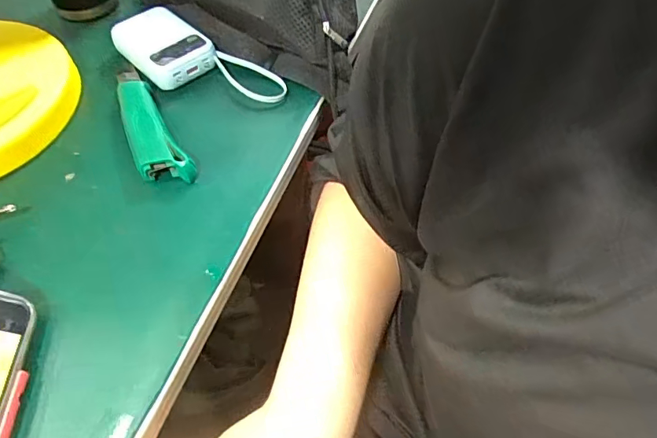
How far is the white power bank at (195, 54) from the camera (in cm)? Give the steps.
Endpoints: (125, 19), (269, 105)
Physical size ≈ 15.5 cm
Apparent size = √((269 - 125)² + (105 - 19)²) = 168 px
Focal length ≈ 460 px
Depth = focal length · physical size / apparent size = 460 · 15.5 / 168 = 42.4 cm
